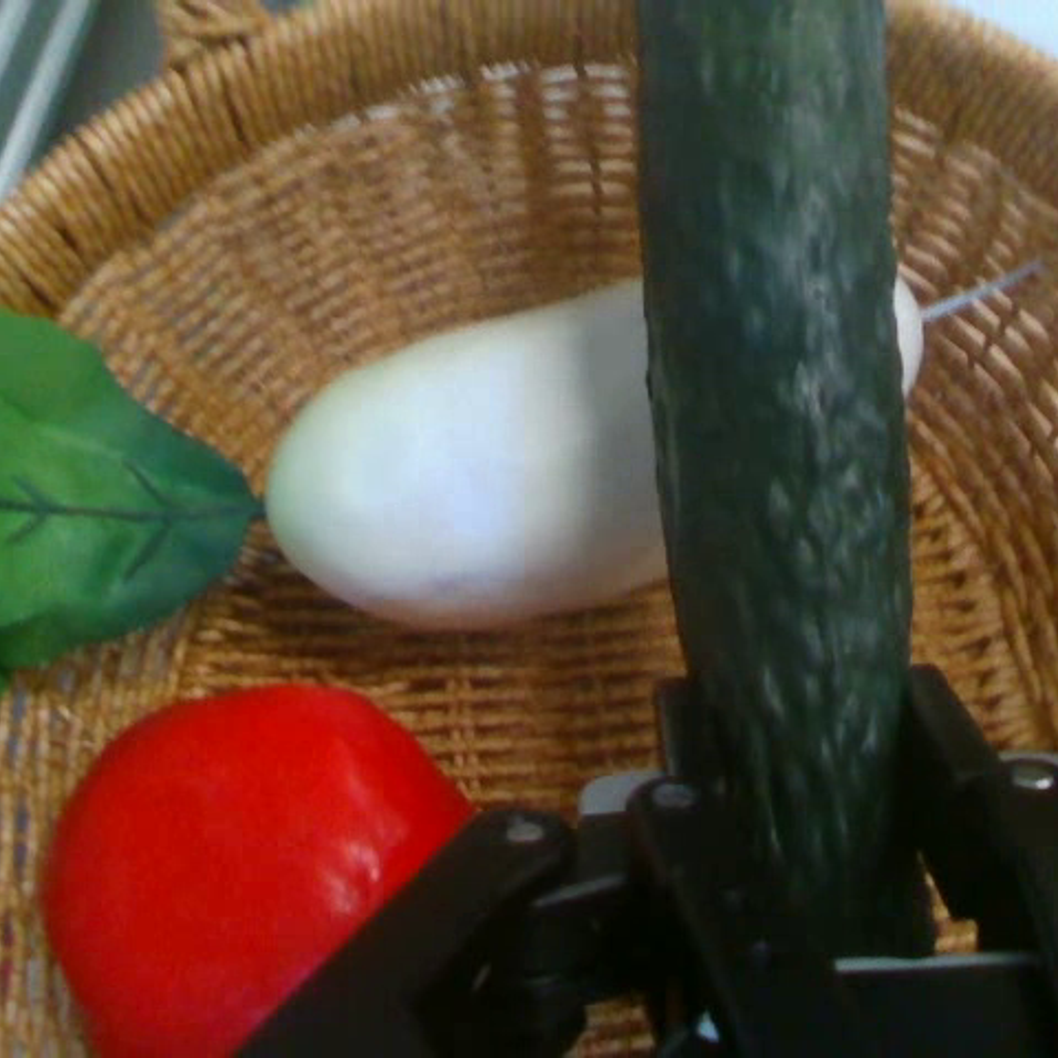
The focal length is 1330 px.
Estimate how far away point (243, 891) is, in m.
0.211
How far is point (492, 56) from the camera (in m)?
0.263
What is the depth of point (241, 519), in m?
0.249
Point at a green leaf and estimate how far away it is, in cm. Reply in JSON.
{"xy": [20, 497], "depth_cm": 22.7}
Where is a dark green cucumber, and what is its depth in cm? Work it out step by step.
Position in the image: (768, 419)
Edges: (657, 468), (904, 455)
Apparent size = √((904 − 657)² + (468 − 455)²) = 247 px
True size ≈ 3.1 cm
Distance from the camera = focal length × true size ÷ apparent size = 1330 × 3.1 ÷ 247 = 16.7 cm
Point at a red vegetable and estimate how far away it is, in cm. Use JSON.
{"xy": [228, 862], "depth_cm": 21.3}
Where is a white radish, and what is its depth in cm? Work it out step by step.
Position in the image: (472, 497)
Edges: (435, 337), (513, 619)
Apparent size = √((513 − 435)² + (619 − 337)²) = 293 px
True size ≈ 5.5 cm
Distance from the camera = focal length × true size ÷ apparent size = 1330 × 5.5 ÷ 293 = 25.0 cm
